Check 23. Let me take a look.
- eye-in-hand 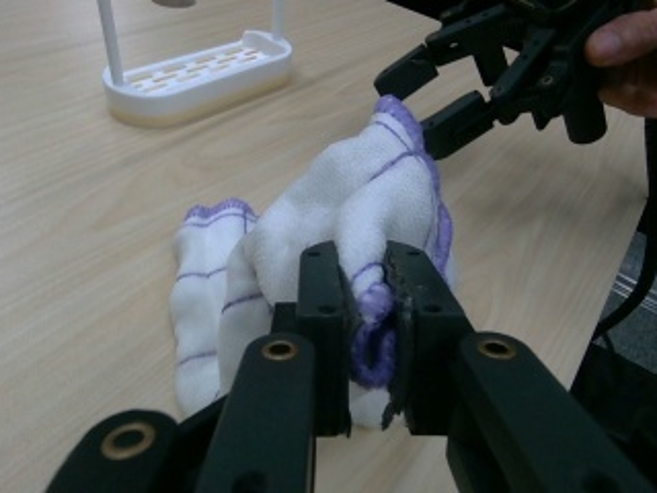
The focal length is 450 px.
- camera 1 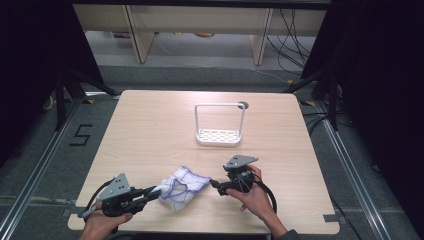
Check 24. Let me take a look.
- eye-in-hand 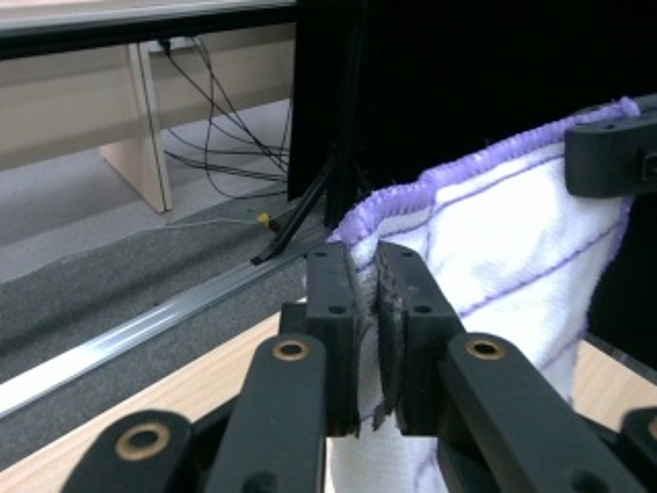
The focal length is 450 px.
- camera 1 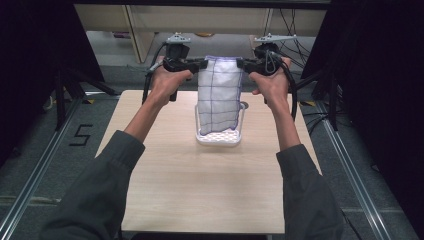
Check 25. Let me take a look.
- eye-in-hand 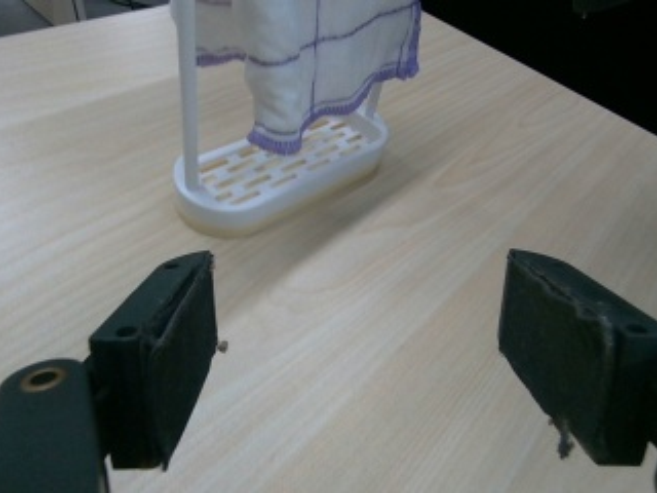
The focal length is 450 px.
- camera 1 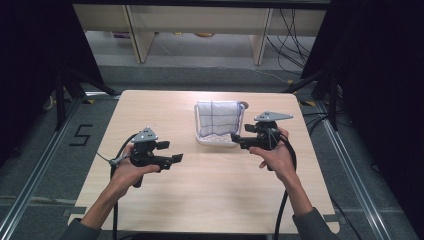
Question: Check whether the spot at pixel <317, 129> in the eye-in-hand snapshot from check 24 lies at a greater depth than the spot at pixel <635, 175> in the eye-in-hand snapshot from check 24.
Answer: yes

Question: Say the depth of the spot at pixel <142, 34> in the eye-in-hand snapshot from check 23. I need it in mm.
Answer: 430 millimeters

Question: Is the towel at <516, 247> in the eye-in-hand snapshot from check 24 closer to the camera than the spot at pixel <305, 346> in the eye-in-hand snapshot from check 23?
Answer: no

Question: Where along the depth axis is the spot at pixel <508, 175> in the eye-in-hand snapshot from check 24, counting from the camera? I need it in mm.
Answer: 137 millimeters

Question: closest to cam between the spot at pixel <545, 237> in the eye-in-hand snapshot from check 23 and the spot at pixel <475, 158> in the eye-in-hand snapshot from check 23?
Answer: the spot at pixel <545, 237> in the eye-in-hand snapshot from check 23

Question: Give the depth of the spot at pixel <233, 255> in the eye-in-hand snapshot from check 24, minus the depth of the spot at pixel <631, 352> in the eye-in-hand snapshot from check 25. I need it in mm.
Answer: 1457 millimeters

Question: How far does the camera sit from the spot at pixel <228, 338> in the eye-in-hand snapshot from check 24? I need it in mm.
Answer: 1261 millimeters

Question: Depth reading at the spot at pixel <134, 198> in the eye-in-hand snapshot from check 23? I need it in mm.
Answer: 267 millimeters

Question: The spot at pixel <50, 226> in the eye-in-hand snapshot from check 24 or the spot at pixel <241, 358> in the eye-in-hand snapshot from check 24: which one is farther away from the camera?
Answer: the spot at pixel <50, 226> in the eye-in-hand snapshot from check 24

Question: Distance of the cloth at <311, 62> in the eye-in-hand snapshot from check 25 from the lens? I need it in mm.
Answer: 216 millimeters

